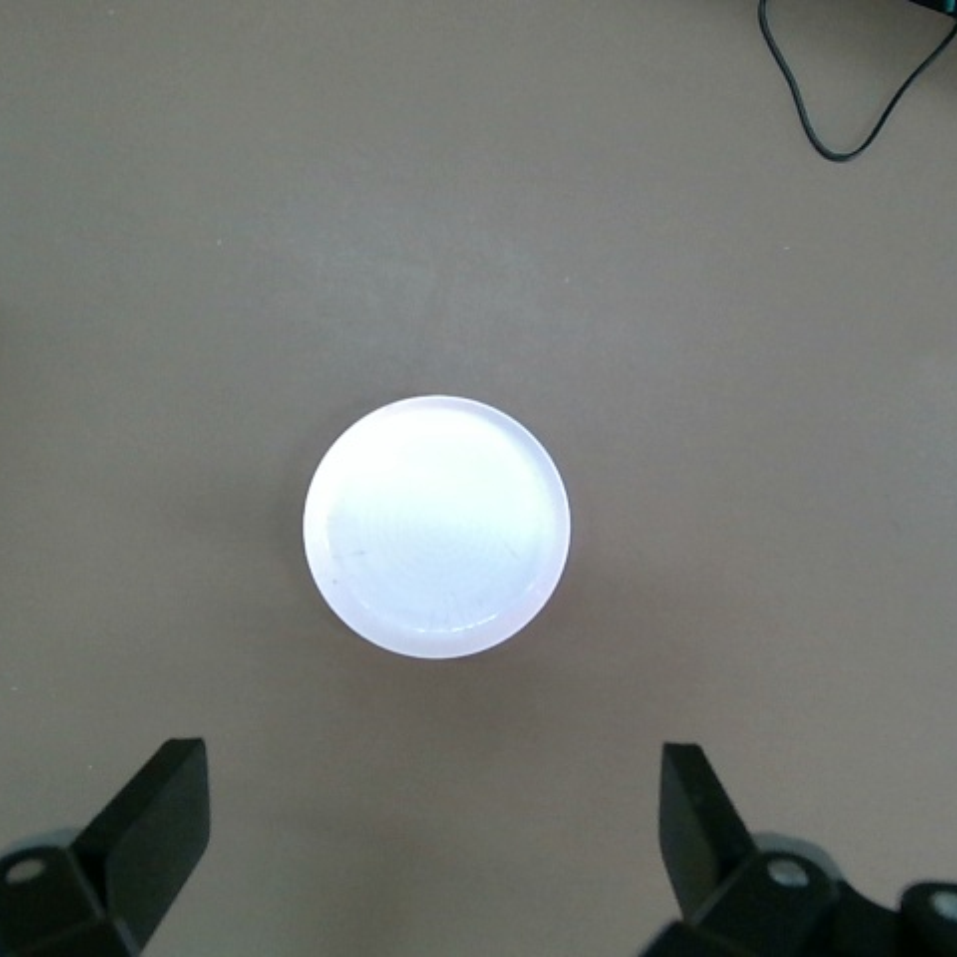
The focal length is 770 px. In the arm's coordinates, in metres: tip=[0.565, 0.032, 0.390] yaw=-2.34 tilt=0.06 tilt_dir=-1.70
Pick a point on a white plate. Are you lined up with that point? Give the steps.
White plate: at (437, 503)
Spot straight below the gripper: (445, 523)
Offset right in the image ≈ -0.005 m
Offset up in the image ≈ 0.014 m
Image right, in the arm's axes = (cos(yaw), sin(yaw)) = (cos(-2.34), sin(-2.34)) = (-0.696, -0.718)
Image up, in the arm's axes = (-sin(yaw), cos(yaw)) = (0.718, -0.696)
Move = offset right × image right + offset up × image up = -0.005 × (-0.696, -0.718) + 0.014 × (0.718, -0.696) = (0.014, -0.006) m
Goal = tip + move = (0.565, 0.032) + (0.014, -0.006) = (0.579, 0.026) m
Distance to move = √(0.014² + (-0.006)²) = 0.015 m
Lined up (within 0.02 m)? 0.015 < 0.02, so yes
